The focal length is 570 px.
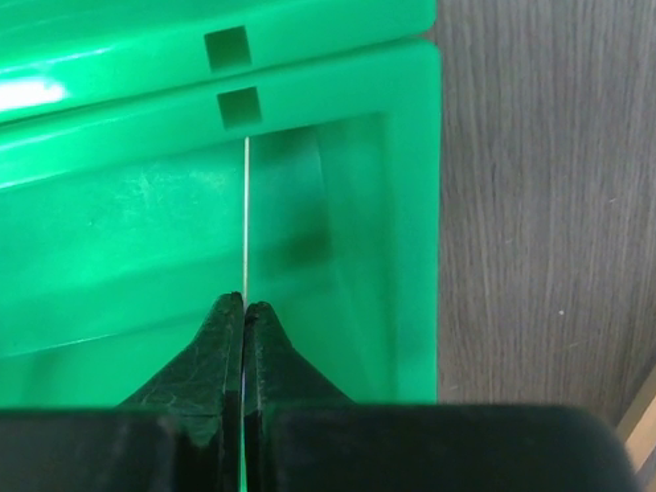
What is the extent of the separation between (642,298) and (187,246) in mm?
196

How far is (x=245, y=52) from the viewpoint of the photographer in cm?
9.1

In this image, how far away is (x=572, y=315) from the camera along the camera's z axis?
26.0 cm

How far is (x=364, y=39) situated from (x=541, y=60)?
0.121 metres

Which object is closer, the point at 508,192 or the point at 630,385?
the point at 508,192

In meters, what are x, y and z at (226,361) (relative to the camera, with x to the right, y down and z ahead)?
(-0.017, 0.020, 0.096)

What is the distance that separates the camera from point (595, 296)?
25.7 cm

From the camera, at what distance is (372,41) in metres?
0.093

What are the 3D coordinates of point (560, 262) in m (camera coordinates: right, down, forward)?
(0.092, 0.007, 0.242)

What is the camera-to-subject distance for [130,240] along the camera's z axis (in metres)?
0.192

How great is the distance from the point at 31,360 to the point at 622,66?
23.3 centimetres

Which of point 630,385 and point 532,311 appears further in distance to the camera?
point 630,385

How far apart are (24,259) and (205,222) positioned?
0.212 ft

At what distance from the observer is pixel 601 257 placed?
24.5cm

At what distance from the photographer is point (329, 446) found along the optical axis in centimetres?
3.3

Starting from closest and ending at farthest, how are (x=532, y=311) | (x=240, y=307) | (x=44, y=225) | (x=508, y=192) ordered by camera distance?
1. (x=240, y=307)
2. (x=44, y=225)
3. (x=508, y=192)
4. (x=532, y=311)

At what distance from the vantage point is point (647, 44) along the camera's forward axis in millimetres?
197

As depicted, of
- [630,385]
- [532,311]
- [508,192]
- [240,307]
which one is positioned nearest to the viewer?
[240,307]

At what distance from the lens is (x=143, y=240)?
7.60 inches

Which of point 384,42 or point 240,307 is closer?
point 384,42

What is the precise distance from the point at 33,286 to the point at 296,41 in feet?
0.499

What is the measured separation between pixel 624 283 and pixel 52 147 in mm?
239

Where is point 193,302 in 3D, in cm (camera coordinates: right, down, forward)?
(-5.1, 2.1, 21.2)
